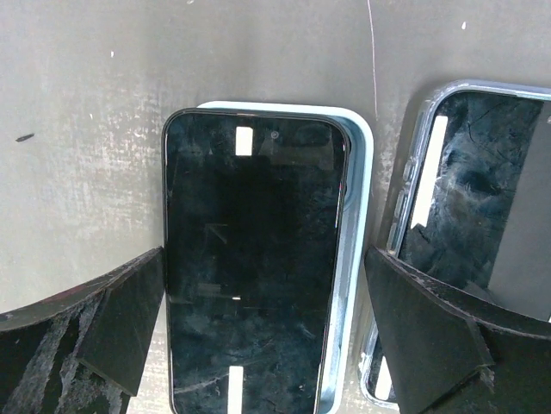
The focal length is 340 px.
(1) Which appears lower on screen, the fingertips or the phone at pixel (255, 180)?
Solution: The fingertips.
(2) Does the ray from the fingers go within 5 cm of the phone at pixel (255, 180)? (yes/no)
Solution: Yes.
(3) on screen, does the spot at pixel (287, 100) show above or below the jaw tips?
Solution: Above.
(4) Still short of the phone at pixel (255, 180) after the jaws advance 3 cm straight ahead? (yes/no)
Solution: No.
